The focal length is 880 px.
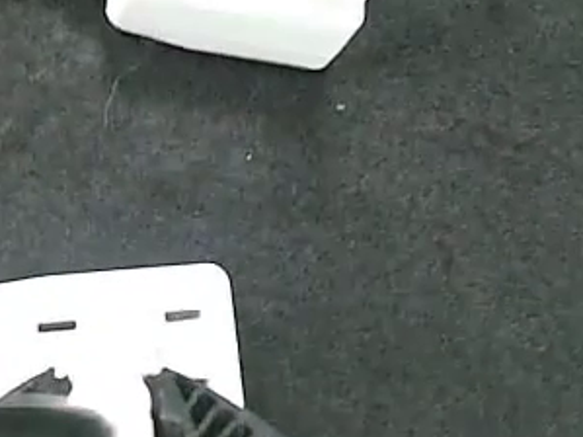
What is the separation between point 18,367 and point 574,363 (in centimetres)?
12.0

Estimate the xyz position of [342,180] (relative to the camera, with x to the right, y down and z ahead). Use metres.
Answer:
(0.011, -0.008, 0.193)

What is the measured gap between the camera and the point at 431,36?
0.21m

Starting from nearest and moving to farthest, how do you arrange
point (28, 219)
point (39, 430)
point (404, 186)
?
point (39, 430) → point (28, 219) → point (404, 186)

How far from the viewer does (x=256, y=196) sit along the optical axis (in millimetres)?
186

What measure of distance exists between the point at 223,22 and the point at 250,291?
0.05 m

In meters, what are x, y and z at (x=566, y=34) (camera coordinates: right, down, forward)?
(0.063, -0.042, 0.220)

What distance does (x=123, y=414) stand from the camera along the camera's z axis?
122 mm

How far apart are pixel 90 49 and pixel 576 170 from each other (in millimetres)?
111

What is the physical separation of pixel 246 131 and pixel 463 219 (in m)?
0.05

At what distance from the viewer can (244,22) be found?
180 millimetres

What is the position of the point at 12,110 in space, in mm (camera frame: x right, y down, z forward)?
(-56, -22, 175)

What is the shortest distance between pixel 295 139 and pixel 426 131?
0.099ft

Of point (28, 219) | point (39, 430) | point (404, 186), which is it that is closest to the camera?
point (39, 430)

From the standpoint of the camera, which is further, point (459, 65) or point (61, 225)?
point (459, 65)

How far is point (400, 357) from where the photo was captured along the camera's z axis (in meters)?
0.18

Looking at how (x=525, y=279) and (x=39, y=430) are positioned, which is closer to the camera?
(x=39, y=430)

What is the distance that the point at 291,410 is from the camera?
0.17 m

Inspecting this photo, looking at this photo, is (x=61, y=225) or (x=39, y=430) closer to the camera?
(x=39, y=430)

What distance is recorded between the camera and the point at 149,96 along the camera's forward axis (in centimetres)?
18.5

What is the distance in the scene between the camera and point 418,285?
0.626 feet

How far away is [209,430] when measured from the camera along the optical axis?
0.12m

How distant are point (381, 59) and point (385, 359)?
2.63 inches
